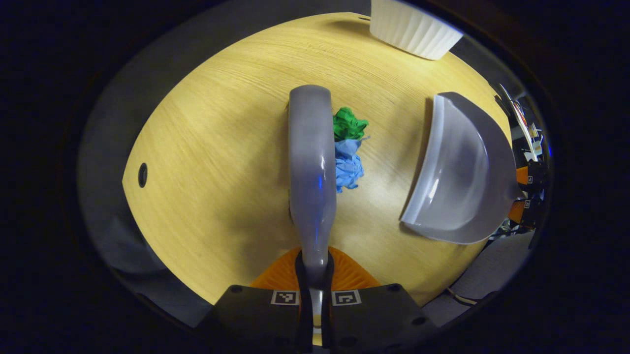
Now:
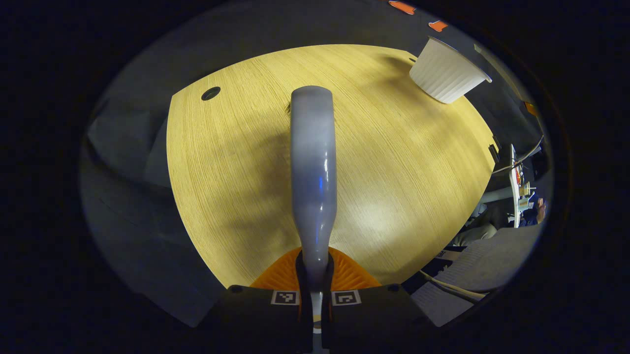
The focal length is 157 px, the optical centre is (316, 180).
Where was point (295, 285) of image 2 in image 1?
on the gripper
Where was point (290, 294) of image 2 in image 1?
on the gripper
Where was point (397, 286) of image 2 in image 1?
on the gripper
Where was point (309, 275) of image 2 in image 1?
on the gripper
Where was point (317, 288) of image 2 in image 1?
on the gripper
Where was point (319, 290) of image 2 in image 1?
on the gripper
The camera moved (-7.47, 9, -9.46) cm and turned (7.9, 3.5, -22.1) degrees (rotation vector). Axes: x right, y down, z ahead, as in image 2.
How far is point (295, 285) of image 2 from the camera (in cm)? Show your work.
In image 1: it moves with the camera, so can't triangulate
Estimated depth ~ 7.9 cm
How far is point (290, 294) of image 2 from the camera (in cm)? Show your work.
In image 1: it moves with the camera, so can't triangulate
Estimated depth ~ 6.3 cm
